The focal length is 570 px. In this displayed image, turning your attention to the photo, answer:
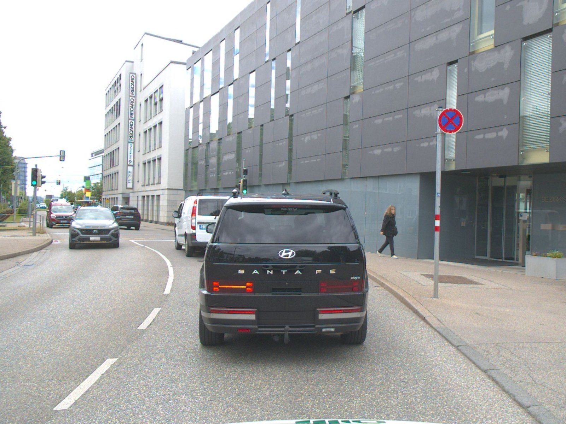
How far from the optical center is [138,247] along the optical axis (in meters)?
22.6

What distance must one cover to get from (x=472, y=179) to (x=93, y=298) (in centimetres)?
1410

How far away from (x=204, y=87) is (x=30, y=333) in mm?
37350

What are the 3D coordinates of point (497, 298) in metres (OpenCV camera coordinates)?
(3.67, 1.41, 9.64)

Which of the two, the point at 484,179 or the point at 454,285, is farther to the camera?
the point at 484,179

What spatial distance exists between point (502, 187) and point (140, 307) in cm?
1508

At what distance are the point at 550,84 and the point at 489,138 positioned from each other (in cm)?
221

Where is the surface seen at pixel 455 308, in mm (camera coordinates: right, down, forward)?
(2592, 1394, 8495)

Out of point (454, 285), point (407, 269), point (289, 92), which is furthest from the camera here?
point (289, 92)

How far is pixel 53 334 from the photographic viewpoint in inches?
286

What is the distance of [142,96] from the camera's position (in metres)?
67.5

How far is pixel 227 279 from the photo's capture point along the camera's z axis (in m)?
5.47

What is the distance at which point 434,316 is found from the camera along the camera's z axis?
798 centimetres

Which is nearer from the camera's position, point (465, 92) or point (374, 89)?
point (465, 92)

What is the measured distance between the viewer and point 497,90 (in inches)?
614

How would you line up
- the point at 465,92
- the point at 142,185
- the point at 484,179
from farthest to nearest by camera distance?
the point at 142,185
the point at 484,179
the point at 465,92

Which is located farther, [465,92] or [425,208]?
[425,208]

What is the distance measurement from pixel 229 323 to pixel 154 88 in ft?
192

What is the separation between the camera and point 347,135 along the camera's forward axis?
23.5 meters

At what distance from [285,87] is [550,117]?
1684 cm

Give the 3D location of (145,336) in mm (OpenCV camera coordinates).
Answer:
(-1662, 1442, 7017)

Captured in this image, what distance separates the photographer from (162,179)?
185ft

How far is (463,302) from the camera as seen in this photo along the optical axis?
8.95m
